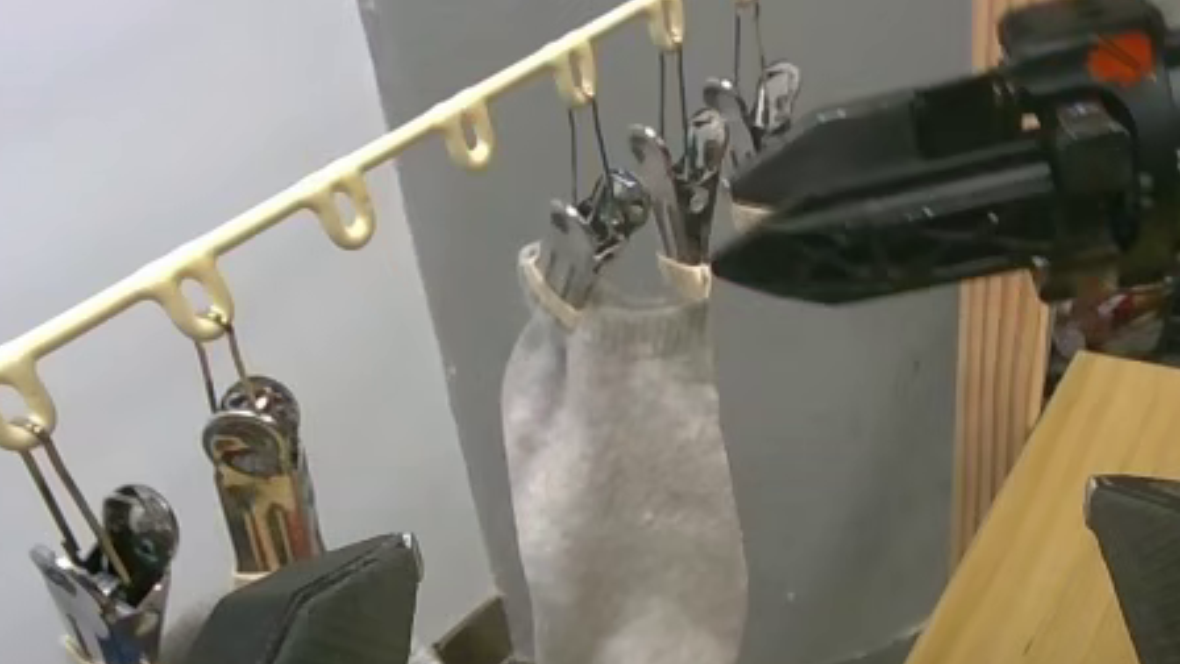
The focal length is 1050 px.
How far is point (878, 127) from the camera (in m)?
0.21
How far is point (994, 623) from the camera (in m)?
0.42
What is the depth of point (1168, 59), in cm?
19.9
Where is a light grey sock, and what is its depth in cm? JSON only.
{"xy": [628, 520], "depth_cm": 30.8}
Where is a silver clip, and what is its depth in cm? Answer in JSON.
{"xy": [251, 433], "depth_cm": 18.9}
